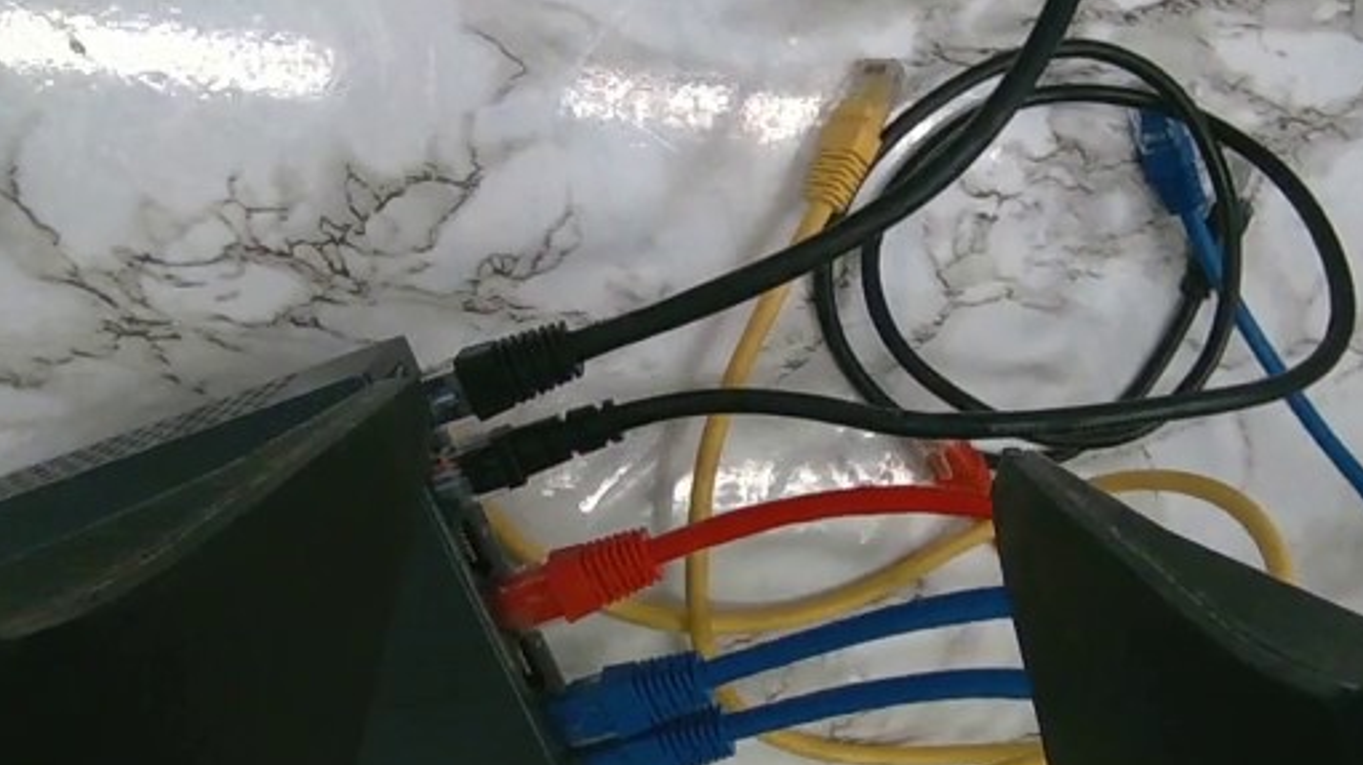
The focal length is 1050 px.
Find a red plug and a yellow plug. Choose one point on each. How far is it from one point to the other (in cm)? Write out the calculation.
Red plug: pixel (580, 582), depth ≈ 21.5 cm
Yellow plug: pixel (846, 155), depth ≈ 26.8 cm
Gap across the image ≈ 11.4 cm
Depth gap = 26.8 - 21.5 = 5.3 cm
Straight-line distance = sqrt(gap across the image^2 + depth gap^2) = sqrt(11.4^2 + 5.3^2) = 12.6 cm
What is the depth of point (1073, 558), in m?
0.113
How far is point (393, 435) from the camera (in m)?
0.148
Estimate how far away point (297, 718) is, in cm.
11.3
